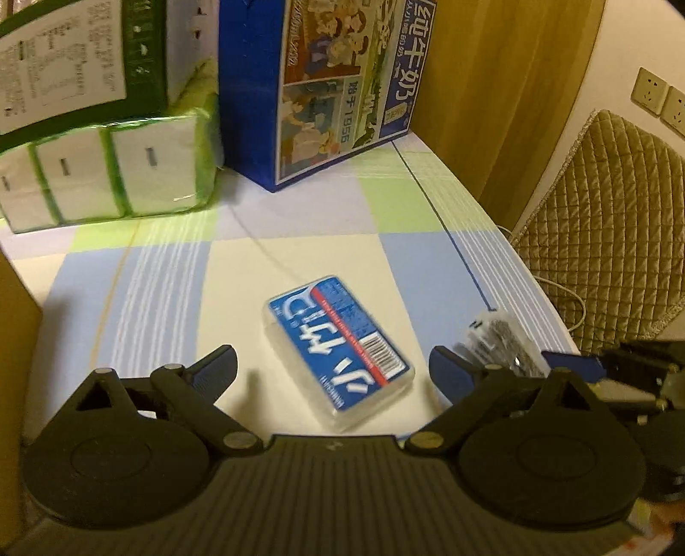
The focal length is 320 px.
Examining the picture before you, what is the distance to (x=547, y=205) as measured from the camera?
0.612 meters

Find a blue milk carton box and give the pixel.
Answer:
(334, 81)

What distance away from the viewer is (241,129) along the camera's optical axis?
28.2cm

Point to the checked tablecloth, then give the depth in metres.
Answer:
(159, 291), 0.209 metres

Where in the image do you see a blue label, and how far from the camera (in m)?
(338, 349), 0.165 m

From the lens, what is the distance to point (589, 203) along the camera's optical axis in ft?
1.664

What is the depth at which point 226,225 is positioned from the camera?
0.266 metres

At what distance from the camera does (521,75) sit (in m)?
0.466

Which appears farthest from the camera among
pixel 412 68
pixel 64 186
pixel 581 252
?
pixel 581 252

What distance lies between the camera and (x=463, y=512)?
0.039 metres

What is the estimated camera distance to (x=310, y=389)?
6.22 inches

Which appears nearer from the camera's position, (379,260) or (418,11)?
(379,260)

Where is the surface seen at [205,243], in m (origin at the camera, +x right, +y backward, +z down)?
(-0.106, -0.248, -0.023)

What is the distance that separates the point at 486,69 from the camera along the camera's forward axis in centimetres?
44.9

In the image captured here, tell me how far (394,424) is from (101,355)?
7.59 inches

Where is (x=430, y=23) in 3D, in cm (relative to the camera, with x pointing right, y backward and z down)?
(13.2, -32.7, -34.0)

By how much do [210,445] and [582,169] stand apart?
2.500 ft

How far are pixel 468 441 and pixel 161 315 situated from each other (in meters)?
0.203

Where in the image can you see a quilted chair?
(612, 223)

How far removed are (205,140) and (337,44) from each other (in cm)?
15.0

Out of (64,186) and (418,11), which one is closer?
(64,186)
